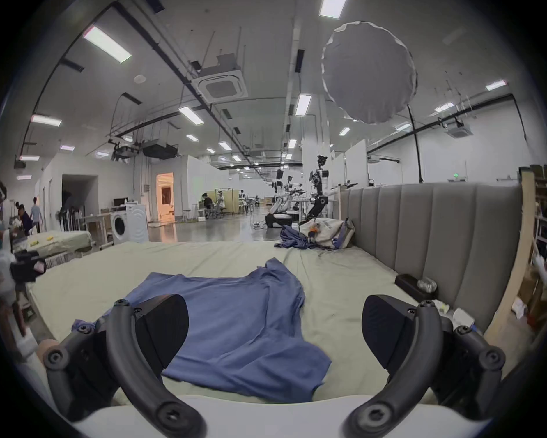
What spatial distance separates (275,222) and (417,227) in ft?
12.996

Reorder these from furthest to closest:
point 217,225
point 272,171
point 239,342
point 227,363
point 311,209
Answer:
point 272,171 → point 217,225 → point 311,209 → point 239,342 → point 227,363

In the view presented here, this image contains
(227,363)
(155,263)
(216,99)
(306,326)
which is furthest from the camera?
(216,99)

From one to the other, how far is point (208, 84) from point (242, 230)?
363.4cm

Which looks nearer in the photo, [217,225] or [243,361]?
[243,361]

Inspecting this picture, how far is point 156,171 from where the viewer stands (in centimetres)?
645.9

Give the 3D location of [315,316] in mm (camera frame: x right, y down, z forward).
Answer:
(107, 252, 371)

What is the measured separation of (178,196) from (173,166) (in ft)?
4.826

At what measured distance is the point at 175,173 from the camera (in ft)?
21.533

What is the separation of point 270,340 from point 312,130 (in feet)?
22.931

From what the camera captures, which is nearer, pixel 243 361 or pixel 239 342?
pixel 243 361

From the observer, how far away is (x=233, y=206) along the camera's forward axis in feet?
24.452

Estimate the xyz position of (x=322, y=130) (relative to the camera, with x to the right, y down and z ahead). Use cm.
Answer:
(195.4, -354.6, 581.7)

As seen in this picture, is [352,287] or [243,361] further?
[352,287]

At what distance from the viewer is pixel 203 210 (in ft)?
21.733

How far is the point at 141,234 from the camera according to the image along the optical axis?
257.1 centimetres

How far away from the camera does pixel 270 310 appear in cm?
40.6

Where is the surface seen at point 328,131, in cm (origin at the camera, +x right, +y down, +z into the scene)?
(218.3, -350.4, 581.7)

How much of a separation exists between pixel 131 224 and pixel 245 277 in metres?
3.026

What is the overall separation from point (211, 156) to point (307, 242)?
809.5 cm

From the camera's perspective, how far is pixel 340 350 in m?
0.249

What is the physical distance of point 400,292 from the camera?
0.394 meters

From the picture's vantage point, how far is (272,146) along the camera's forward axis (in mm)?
7915
